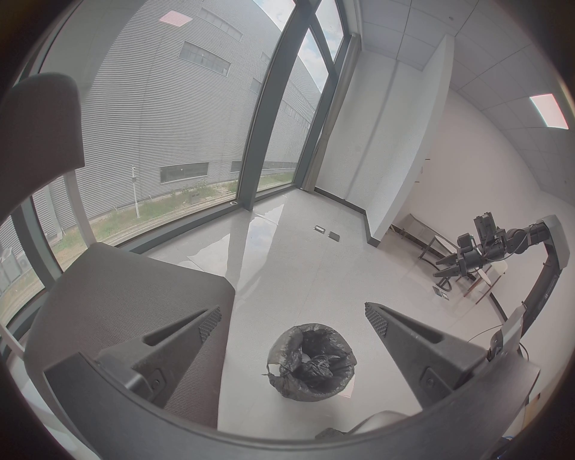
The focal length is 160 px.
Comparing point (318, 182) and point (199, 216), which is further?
point (318, 182)

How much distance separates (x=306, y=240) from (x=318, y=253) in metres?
0.17

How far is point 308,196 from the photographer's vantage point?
2.52m

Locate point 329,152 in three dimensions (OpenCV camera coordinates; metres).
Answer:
(0.770, -1.400, 2.554)

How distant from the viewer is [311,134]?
2.28m

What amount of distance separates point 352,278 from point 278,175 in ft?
5.26

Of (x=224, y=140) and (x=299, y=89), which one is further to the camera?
(x=299, y=89)

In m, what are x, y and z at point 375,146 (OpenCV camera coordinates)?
(1.512, -1.429, 2.207)

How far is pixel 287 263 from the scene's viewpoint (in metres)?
1.05

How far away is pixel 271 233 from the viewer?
4.230 feet

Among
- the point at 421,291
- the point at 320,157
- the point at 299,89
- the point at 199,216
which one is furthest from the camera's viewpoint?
the point at 320,157

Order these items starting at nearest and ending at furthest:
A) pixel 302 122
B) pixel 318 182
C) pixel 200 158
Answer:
pixel 200 158 < pixel 302 122 < pixel 318 182

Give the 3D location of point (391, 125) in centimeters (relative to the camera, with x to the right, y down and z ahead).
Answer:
(172.9, -173.7, 195.4)

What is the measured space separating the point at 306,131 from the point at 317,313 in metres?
2.44

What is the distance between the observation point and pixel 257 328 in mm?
621

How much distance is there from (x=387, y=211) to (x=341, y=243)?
64.8cm

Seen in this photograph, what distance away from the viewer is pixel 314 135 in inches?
89.68

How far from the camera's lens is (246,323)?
2.046 feet

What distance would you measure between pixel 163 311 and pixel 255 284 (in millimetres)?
651

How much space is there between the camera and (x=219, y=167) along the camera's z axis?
1096 mm

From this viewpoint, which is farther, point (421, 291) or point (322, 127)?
point (322, 127)

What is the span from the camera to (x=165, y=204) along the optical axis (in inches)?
31.99

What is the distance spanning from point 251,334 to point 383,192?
2.28m
